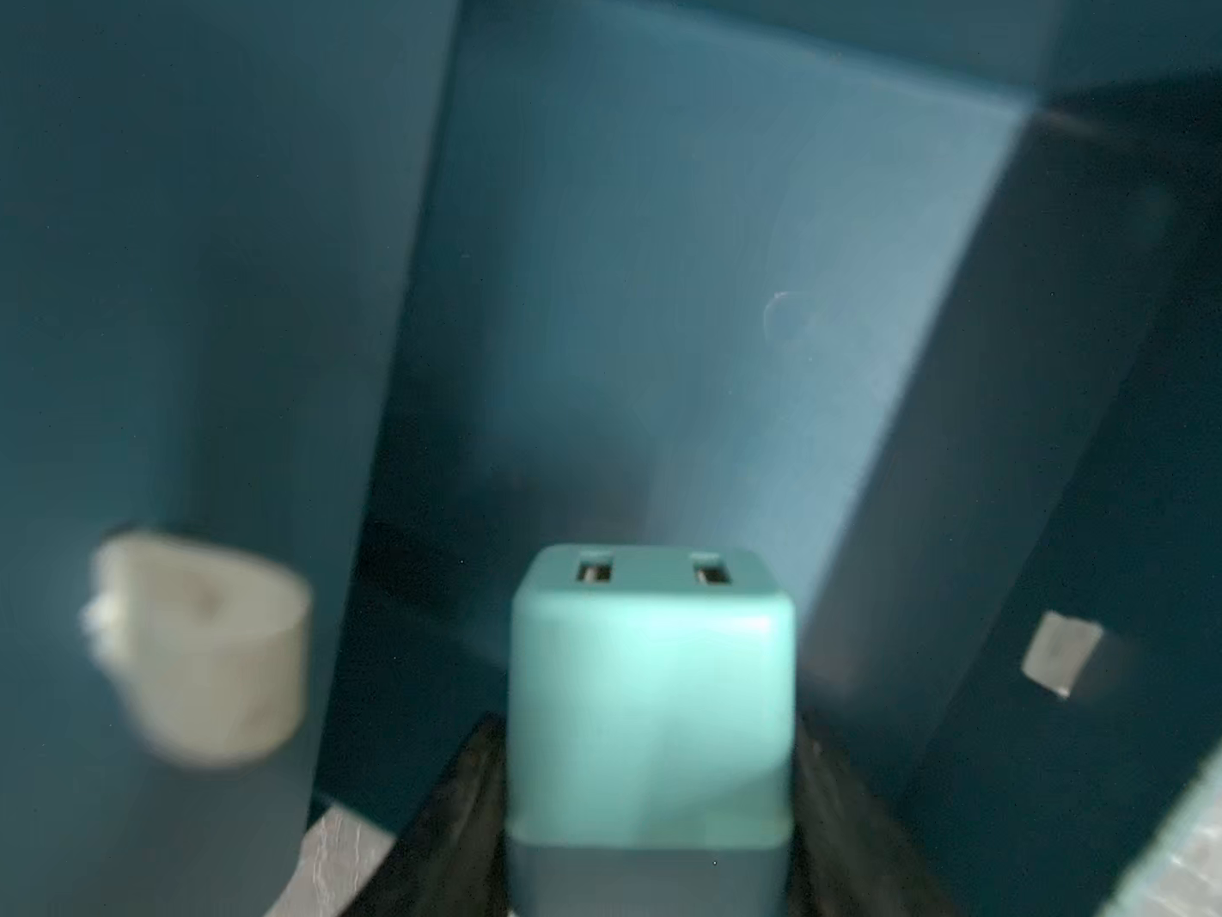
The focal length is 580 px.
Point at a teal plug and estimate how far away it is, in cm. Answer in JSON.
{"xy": [653, 635], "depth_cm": 7.8}
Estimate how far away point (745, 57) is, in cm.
13.2
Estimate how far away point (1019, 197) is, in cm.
12.1
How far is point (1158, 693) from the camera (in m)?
0.09
